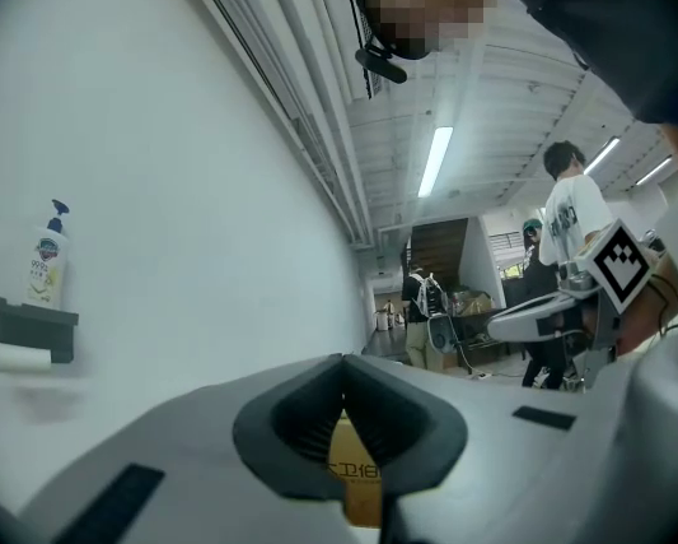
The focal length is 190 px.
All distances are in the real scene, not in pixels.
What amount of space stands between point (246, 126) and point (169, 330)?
1.104 meters

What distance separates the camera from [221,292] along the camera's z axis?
664mm

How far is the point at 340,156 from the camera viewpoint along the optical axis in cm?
190.6

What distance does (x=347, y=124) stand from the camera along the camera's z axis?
56.91 inches

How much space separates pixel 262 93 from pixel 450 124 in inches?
82.70

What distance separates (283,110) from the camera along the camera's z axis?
1.184 meters

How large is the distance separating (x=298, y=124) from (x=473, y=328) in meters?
4.074

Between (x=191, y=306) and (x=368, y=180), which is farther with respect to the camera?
(x=368, y=180)

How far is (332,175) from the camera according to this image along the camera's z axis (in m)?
2.203

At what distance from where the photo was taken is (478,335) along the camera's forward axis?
118.37 inches

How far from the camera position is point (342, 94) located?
1.214 meters

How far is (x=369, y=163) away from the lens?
93.74 inches

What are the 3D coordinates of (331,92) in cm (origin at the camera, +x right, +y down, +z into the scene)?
(-6.1, -134.7, 109.8)

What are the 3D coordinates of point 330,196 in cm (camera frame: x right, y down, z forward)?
(-12.3, -101.8, 247.5)

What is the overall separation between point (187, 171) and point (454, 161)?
311.2cm

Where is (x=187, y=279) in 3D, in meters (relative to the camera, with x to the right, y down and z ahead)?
(-0.483, 0.031, 0.524)

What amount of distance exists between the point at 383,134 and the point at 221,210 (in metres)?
2.113

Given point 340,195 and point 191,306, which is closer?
point 191,306

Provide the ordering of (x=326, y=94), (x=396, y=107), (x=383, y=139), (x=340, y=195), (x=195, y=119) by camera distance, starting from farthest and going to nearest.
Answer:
(x=340, y=195) → (x=383, y=139) → (x=396, y=107) → (x=326, y=94) → (x=195, y=119)

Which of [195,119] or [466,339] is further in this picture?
[466,339]

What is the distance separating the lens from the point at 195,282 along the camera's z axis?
1.813 ft

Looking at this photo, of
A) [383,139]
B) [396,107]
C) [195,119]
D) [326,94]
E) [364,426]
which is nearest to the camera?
[364,426]

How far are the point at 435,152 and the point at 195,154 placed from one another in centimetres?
229.9
